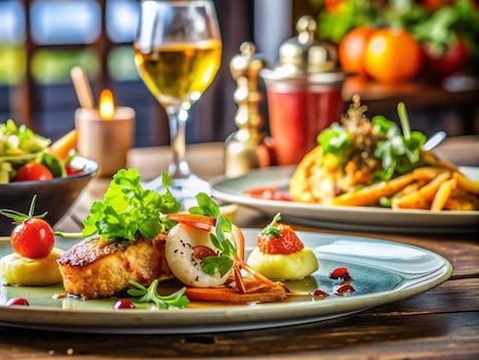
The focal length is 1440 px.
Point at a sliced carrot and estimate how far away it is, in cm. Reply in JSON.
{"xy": [238, 297], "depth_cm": 76.1}
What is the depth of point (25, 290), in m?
0.798
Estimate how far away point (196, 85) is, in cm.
108.3
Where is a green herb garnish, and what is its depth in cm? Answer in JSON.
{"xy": [375, 142], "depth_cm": 102.9}
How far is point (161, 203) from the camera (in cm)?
79.5
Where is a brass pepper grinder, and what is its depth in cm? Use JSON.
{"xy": [246, 116], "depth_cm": 118.6}
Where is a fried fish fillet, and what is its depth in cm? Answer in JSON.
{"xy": [112, 265], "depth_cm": 77.0}
